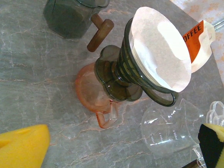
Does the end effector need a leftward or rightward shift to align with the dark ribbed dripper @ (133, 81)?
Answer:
Right, that's it.
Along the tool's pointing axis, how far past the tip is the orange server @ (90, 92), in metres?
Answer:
That'd be 0.146 m.
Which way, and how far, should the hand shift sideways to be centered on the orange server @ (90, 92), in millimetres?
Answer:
Estimate: 55 mm to the left.
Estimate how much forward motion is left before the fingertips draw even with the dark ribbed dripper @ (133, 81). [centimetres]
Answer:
9.8 cm.
